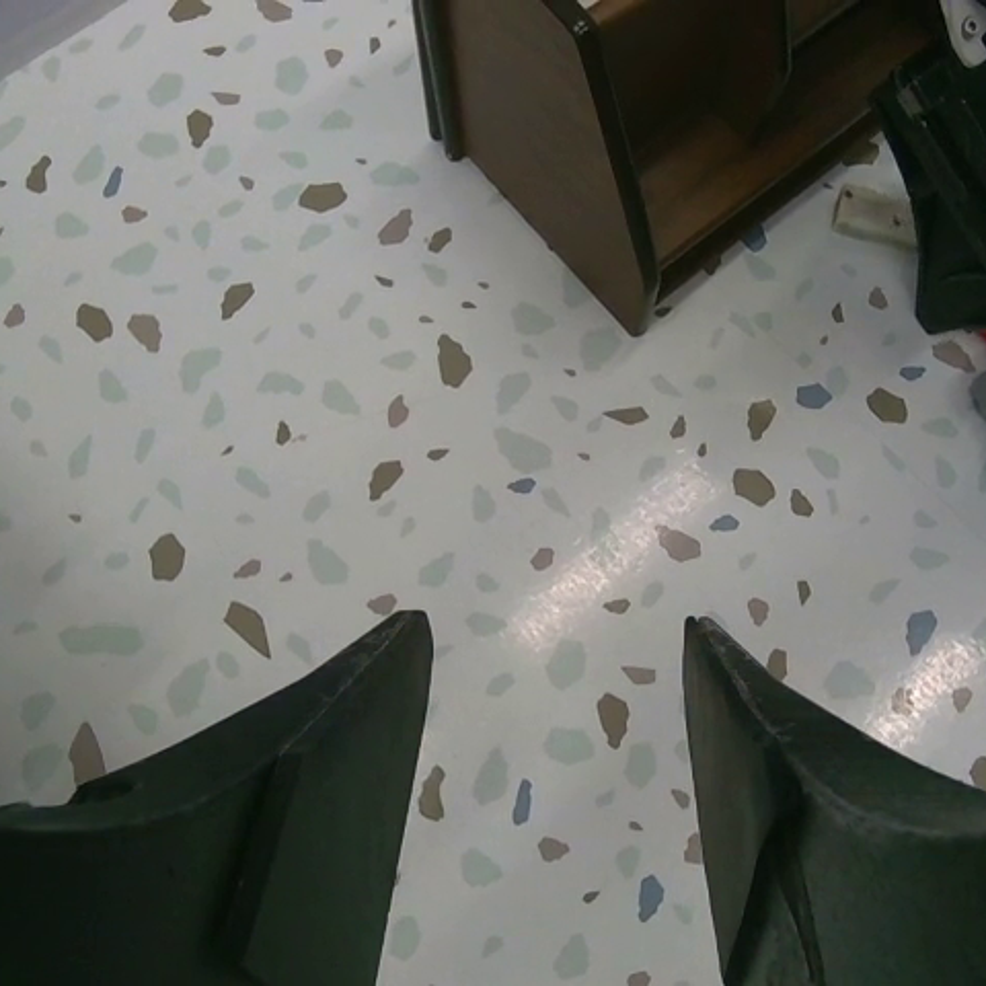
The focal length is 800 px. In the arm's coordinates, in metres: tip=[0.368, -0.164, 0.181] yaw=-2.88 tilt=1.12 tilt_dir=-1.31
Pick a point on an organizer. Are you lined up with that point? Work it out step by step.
Organizer: pixel (607, 165)
Going straight down, the gripper lands at: (569, 685)
Gap right in the picture ≈ 0.013 m
Gap up in the picture ≈ 0.164 m
Picture right, in the arm's axes = (cos(yaw), sin(yaw)) = (cos(-2.88), sin(-2.88)) = (-0.966, -0.259)
Picture up, in the arm's axes = (-sin(yaw), cos(yaw)) = (0.259, -0.966)
Move = gap right × picture right + gap up × picture up = 0.013 × (-0.966, -0.259) + 0.164 × (0.259, -0.966) = (0.030, -0.162) m
Goal = tip + move = (0.368, -0.164) + (0.030, -0.162) = (0.398, -0.326) m
Distance to move = √(0.030² + (-0.162)²) = 0.165 m
Lined up (within 0.02 m)? 0.165 ≥ 0.02, so no
